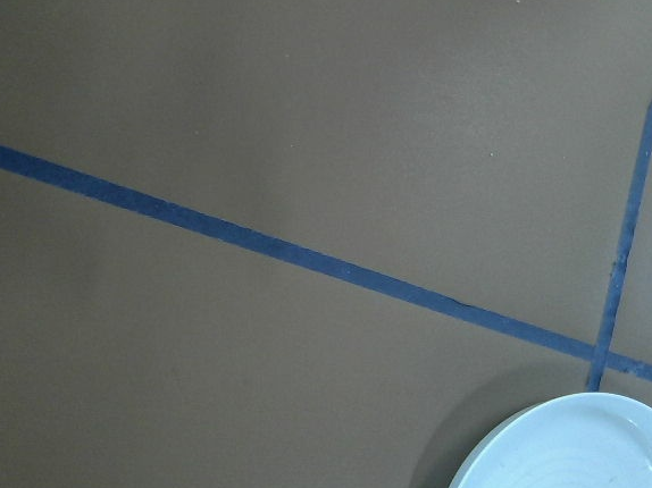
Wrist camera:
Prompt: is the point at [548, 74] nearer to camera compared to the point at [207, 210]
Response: No.

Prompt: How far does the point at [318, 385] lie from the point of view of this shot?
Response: About 267 millimeters.

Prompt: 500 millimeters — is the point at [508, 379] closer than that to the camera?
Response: Yes.

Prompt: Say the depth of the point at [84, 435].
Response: About 237 millimeters.

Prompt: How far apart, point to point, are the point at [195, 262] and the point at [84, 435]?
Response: About 91 millimeters.

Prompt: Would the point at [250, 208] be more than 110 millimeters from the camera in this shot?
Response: Yes.

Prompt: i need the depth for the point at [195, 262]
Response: About 253 millimeters.

